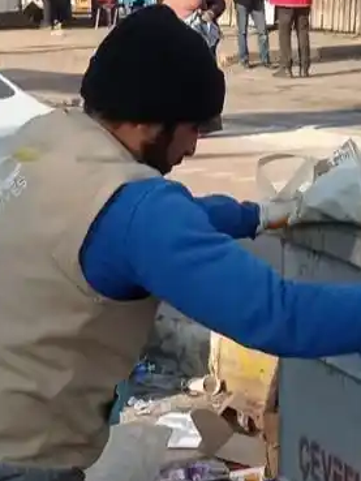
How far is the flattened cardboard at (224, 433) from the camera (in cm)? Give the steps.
Edges: (190, 415), (266, 459)
Physical size ≈ 30.0 cm
Apparent size = sqrt((266 - 190)^2 + (459 - 415)^2) = 88 px
Focal length ≈ 1510 px
Depth = focal length * physical size / apparent size = 1510 * 30.0 / 88 = 514.8 cm
